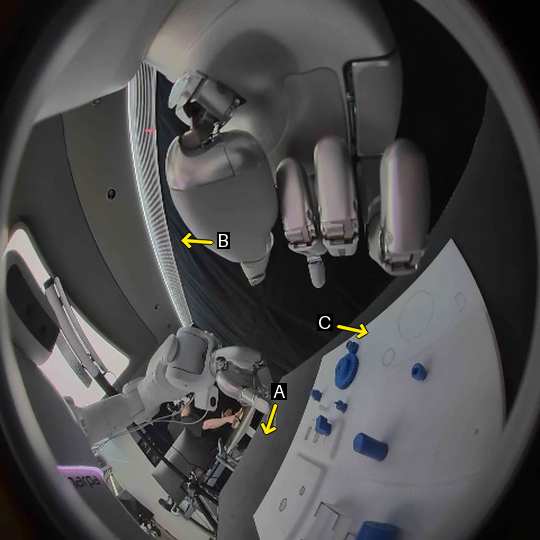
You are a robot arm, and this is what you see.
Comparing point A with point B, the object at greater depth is point B.
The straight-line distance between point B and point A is 1.4 metres.
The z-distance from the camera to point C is 0.3 metres.
